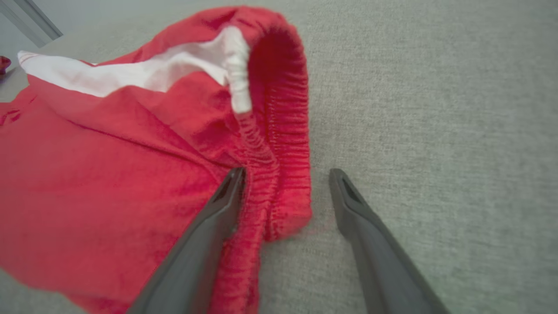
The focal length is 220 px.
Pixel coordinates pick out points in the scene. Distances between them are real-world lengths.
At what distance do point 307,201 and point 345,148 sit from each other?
33 millimetres

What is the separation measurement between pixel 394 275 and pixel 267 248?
48 millimetres

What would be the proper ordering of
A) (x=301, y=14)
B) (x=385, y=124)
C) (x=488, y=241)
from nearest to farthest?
(x=488, y=241)
(x=385, y=124)
(x=301, y=14)

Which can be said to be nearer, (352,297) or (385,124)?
(352,297)

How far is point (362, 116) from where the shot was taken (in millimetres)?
111

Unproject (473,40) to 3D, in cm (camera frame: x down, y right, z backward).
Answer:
(-7.2, 12.0, -12.7)

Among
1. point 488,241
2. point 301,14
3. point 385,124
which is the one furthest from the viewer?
point 301,14

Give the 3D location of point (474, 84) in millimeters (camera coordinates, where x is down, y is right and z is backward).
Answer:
(-37, 102, -108)

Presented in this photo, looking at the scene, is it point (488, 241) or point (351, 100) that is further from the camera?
point (351, 100)

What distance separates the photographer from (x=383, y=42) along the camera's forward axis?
0.142 meters

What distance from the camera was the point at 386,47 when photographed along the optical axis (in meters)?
0.138

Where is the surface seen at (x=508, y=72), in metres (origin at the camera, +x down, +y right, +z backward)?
(-0.045, 0.123, -0.109)

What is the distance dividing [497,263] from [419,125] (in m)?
0.061

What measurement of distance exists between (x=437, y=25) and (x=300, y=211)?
160 mm

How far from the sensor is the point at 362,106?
4.52 inches

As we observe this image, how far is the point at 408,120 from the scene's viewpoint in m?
0.105

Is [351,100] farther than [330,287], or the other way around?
[351,100]

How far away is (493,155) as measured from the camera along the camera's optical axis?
0.288ft

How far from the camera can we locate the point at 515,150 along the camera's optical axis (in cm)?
8.7

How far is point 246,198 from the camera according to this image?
0.093m

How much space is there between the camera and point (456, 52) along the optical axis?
12.4cm

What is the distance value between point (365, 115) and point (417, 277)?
0.251ft

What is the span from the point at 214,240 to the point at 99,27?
0.421 meters
